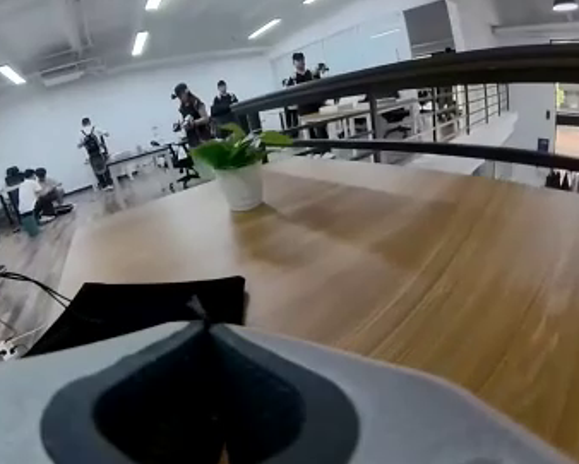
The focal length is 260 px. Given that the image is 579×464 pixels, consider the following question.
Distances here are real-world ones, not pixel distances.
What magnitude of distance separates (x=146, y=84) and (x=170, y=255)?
5686 mm

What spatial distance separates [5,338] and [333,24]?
6.869 meters

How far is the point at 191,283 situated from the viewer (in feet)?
1.015

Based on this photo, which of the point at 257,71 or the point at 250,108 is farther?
the point at 257,71

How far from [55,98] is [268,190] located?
601.2cm

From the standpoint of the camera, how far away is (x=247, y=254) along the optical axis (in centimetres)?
39.0

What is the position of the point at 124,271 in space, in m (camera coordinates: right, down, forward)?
(-0.262, 0.073, 0.363)

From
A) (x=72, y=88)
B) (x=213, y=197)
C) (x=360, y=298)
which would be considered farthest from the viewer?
(x=72, y=88)

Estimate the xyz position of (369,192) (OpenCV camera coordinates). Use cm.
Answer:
(16.7, -7.9, 55.5)

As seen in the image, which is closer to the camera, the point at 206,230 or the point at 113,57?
the point at 206,230

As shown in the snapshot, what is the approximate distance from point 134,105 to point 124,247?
548.1 cm

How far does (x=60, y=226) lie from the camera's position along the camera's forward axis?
9.154 feet

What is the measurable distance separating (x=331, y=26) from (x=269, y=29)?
148.1cm

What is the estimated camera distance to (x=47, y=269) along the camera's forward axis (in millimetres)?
1764

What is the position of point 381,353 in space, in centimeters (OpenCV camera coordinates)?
(8.2, 10.4, 22.5)

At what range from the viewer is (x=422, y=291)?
0.933ft

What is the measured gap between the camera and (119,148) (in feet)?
14.328

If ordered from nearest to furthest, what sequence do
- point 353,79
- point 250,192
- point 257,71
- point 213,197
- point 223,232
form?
point 223,232 < point 250,192 < point 213,197 < point 353,79 < point 257,71

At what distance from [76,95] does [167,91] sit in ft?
6.648

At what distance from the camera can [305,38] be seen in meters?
5.045

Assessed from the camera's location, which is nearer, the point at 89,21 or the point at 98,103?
the point at 89,21

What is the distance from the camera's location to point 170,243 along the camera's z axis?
0.443m

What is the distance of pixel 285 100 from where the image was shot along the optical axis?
1.056 metres
